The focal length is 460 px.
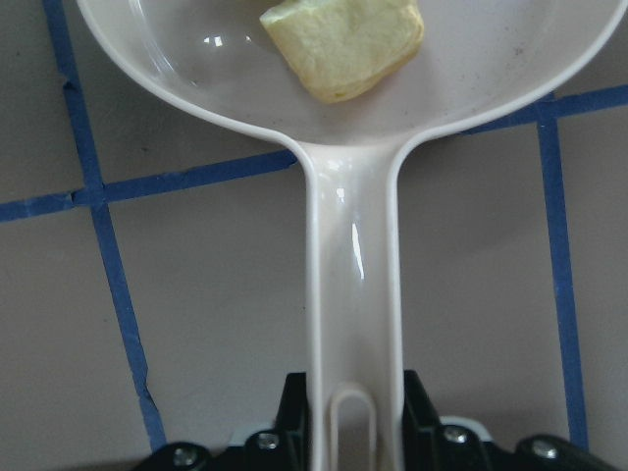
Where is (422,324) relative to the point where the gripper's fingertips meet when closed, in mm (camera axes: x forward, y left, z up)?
(89, -46, 9)

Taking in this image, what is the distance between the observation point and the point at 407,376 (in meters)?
0.143

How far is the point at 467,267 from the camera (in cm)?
24.4

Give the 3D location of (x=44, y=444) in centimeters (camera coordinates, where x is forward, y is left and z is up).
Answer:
(26.7, 16.0, -12.3)

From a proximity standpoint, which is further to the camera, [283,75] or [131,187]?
[131,187]

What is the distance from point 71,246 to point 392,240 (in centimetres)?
19.1

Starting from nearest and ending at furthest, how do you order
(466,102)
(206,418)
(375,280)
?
(375,280), (466,102), (206,418)

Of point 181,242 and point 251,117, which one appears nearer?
point 251,117

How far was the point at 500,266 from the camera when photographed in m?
0.243

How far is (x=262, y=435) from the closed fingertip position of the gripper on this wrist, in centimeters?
5.2

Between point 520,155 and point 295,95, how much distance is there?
0.119 metres

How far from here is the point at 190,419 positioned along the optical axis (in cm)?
26.1

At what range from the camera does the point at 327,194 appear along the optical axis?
0.145m

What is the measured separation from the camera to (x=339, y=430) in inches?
5.35

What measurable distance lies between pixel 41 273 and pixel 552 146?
28.2 centimetres

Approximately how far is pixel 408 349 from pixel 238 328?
94 mm

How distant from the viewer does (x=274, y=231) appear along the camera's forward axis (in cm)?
24.4

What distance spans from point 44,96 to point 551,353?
0.998 feet

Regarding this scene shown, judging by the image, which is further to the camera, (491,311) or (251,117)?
(491,311)

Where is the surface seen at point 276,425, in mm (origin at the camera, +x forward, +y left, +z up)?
(120, 10, -50)

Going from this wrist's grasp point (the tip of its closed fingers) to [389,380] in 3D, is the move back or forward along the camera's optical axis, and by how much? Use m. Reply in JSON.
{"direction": "back", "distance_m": 0.026}

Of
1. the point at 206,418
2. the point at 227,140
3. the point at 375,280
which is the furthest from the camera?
the point at 206,418

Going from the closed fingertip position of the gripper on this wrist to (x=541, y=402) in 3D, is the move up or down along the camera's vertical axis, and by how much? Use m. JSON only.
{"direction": "down", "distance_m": 0.035}

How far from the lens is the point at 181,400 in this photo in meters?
0.260

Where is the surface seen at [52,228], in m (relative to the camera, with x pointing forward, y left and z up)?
(0.248, 0.143, 0.004)

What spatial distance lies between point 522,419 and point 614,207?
0.126 meters

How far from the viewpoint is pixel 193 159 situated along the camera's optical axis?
0.240m
